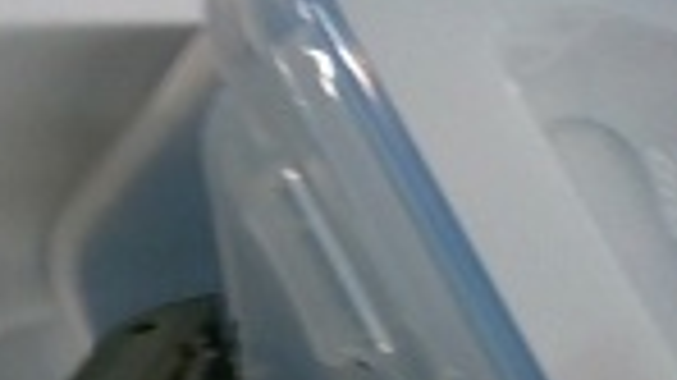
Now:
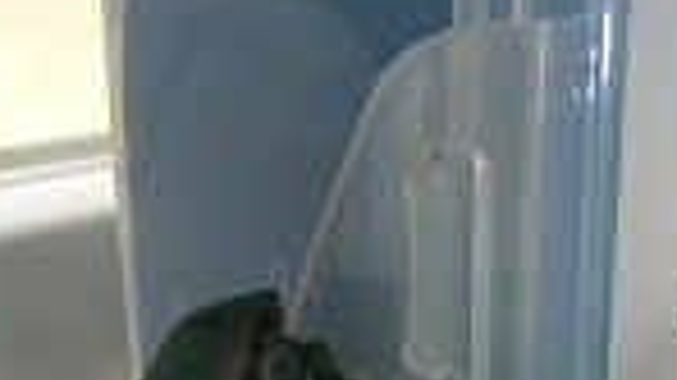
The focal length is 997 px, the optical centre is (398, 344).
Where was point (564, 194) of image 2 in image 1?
moved
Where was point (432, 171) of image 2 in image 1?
moved
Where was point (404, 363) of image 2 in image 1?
moved
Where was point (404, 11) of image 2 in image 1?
moved
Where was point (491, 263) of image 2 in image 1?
moved
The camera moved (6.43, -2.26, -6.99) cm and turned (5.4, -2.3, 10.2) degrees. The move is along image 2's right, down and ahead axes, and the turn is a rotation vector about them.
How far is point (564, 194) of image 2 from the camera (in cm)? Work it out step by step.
In image 1: it moved, so can't triangulate
Estimated depth ≈ 9.1 cm
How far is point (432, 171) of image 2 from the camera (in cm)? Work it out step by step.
In image 1: it moved, so can't triangulate
Estimated depth ≈ 9.6 cm
